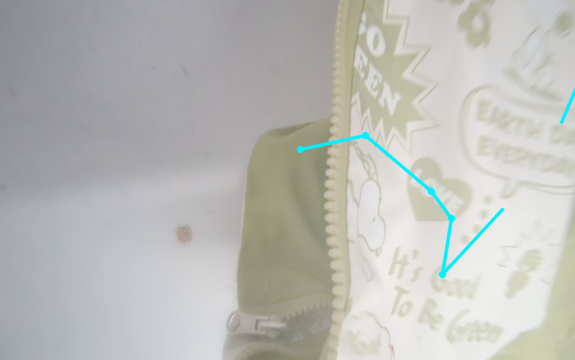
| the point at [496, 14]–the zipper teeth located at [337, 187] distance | 104 mm |
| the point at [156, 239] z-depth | 187 mm |
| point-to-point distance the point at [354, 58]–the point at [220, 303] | 160 mm |
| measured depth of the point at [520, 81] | 137 mm |
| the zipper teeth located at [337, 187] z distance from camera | 119 mm |
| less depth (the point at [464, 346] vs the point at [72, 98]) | The point at [464, 346] |
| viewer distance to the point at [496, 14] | 132 mm |
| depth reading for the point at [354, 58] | 127 mm |
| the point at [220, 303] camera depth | 194 mm |
